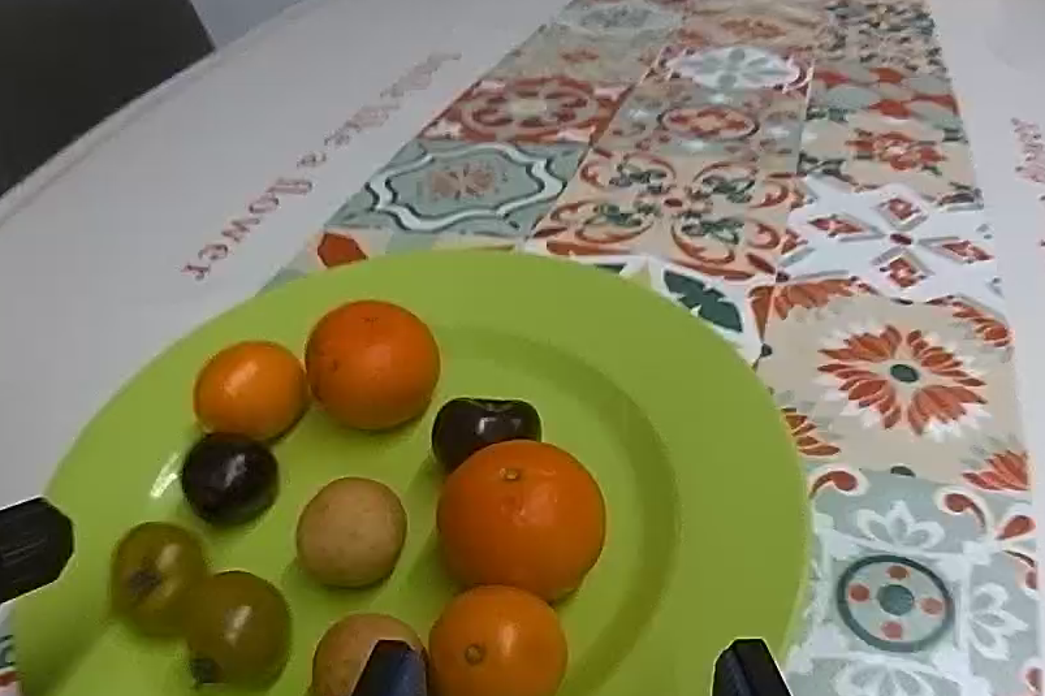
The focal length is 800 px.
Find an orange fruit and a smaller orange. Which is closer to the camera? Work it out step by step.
Orange fruit: at (517, 519), depth ≈ 17.8 cm
Smaller orange: at (249, 389), depth ≈ 21.9 cm
Compare the depths: 17.8 < 21.9
Closer to the camera: orange fruit
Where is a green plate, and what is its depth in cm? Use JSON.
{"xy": [639, 389], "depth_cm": 23.1}
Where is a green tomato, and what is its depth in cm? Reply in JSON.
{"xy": [155, 566], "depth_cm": 18.0}
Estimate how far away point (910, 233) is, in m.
0.312
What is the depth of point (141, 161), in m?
0.431
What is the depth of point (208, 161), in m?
0.415
